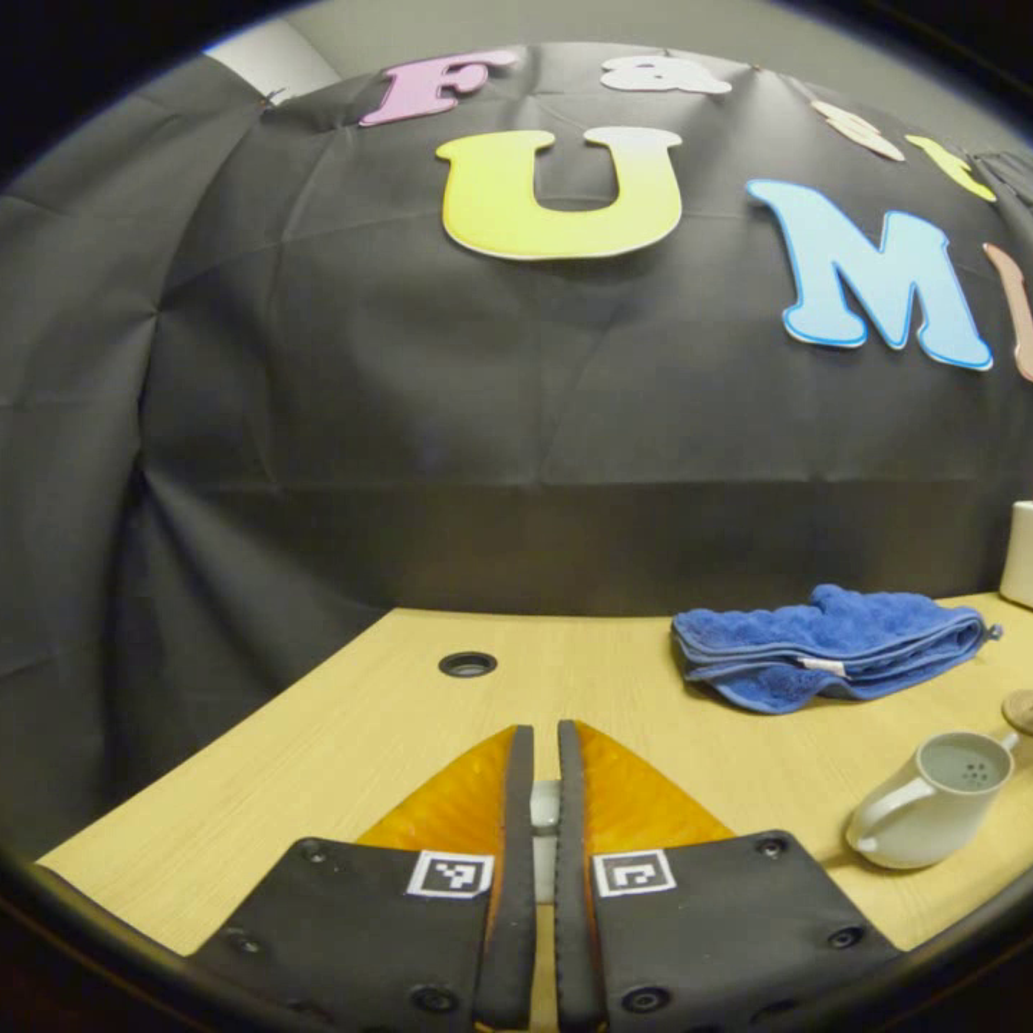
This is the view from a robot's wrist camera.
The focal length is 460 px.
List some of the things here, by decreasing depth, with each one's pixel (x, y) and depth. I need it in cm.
- yellow letter U: [489, 207], 44.0 cm
- blue towel: [841, 644], 35.0 cm

